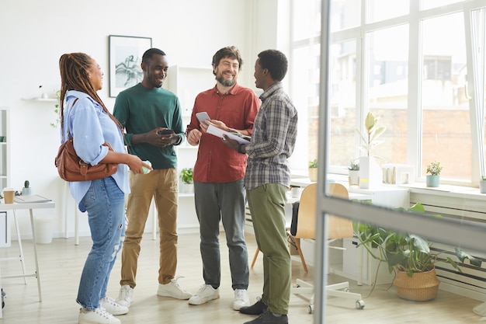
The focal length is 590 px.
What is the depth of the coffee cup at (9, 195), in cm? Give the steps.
Endpoints: (8, 187), (8, 204)
Real size ≈ 9.9 cm
Size in pixels = 204 − 187 = 17 px
Distance from the camera = focal length × real size / size in pixels = 590 × 9.9 / 17 = 343.6 cm
